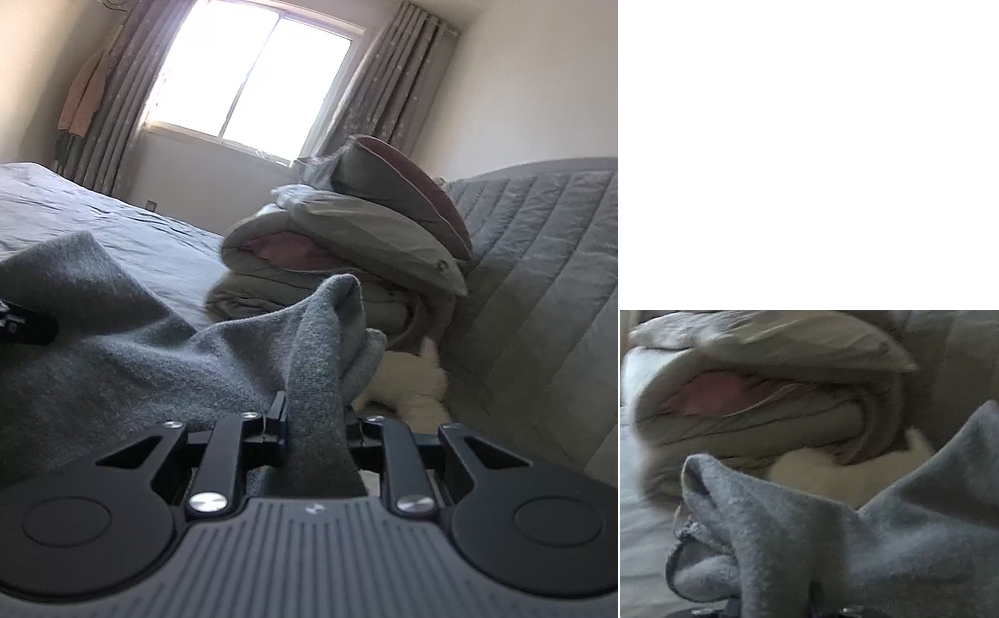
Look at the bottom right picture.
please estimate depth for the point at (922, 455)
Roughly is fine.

~64 centimeters

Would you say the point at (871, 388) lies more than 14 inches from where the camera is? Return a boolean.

true

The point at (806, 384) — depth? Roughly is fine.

~78 centimeters

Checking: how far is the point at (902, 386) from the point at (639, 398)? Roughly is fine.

~54 centimeters

